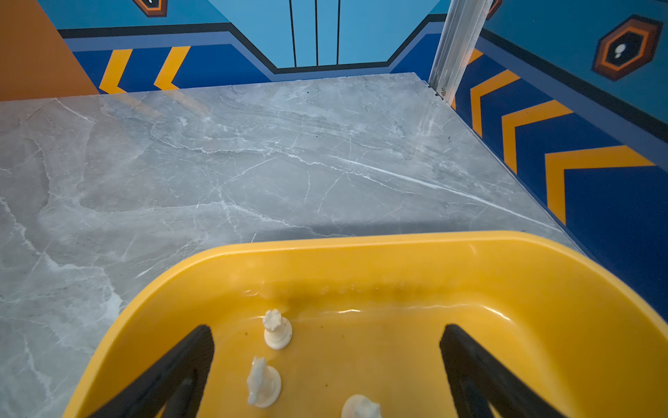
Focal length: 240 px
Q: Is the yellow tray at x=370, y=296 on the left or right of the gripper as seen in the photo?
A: Right for the yellow tray at x=370, y=296.
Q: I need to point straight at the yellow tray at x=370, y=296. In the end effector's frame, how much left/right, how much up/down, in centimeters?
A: Move the gripper 3.2 cm to the right and 4.0 cm down.
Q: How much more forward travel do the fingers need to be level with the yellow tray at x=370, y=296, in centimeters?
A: Something like 5.5 cm.
